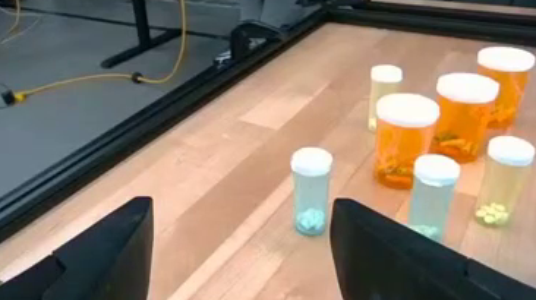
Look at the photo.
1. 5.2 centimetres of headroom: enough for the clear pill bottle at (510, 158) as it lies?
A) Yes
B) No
B
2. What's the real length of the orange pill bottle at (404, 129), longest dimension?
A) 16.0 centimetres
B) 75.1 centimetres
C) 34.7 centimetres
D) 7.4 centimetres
D
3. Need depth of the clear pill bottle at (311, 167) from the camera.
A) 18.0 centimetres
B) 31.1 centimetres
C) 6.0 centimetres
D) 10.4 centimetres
B
